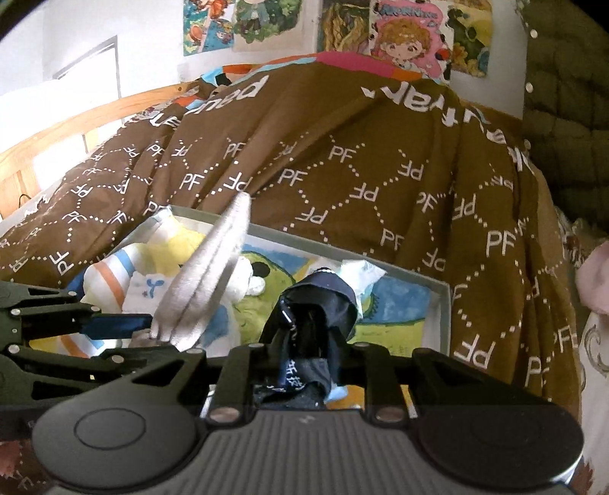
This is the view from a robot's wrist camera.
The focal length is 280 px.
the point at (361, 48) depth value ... 65.1cm
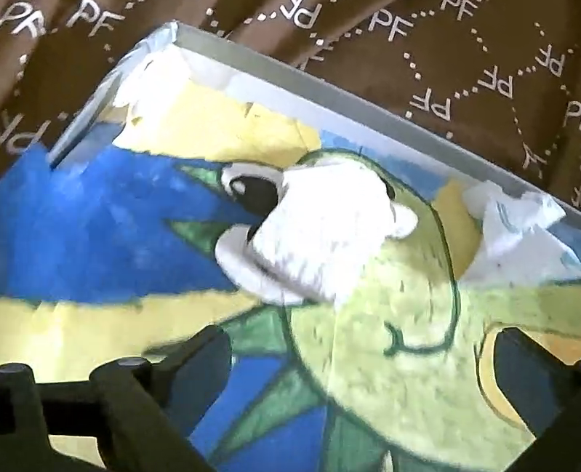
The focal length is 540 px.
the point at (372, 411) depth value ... 23.2cm
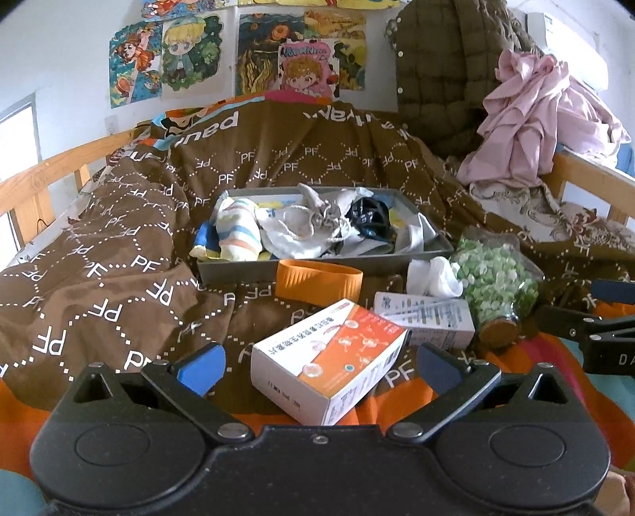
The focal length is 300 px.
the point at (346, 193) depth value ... 48.5cm
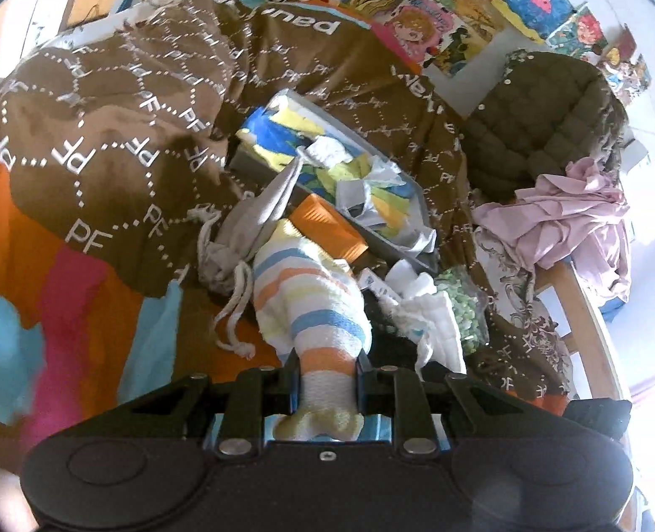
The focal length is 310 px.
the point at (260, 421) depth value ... 6.8cm
